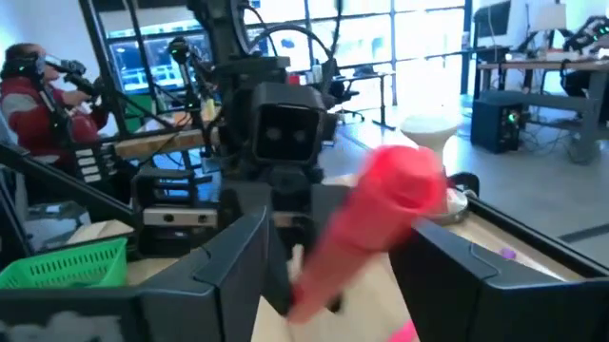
* **alignment offset from the gripper's centerline to the red marker @ (398,194):** 13 mm right; 23 mm up
